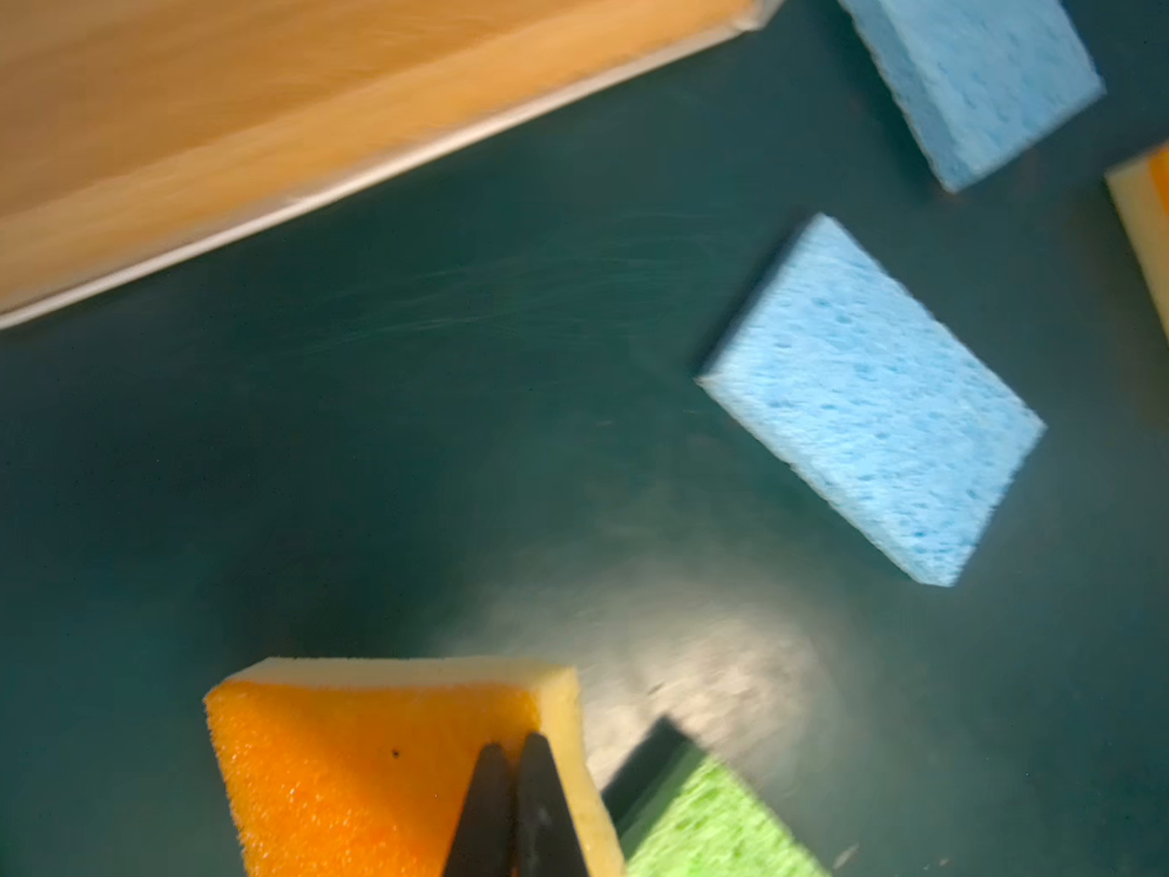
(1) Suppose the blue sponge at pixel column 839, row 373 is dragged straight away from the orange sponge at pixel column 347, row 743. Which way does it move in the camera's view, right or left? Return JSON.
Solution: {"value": "right"}
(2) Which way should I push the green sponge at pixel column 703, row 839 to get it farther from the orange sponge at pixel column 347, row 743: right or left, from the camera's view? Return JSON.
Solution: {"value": "right"}
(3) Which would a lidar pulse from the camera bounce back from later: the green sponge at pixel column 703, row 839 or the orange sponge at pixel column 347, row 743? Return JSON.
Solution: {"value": "the green sponge"}
